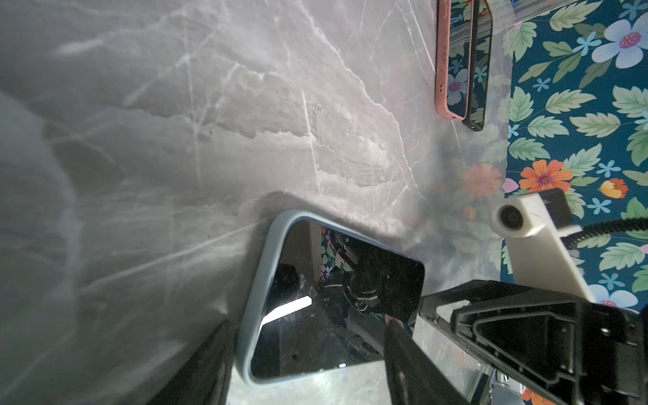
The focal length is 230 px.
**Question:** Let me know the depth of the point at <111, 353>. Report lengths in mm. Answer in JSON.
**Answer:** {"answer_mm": 72}

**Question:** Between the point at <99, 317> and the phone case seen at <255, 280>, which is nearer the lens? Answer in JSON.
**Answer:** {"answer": "point at <99, 317>"}

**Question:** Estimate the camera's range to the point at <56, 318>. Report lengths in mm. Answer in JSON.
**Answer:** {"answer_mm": 63}

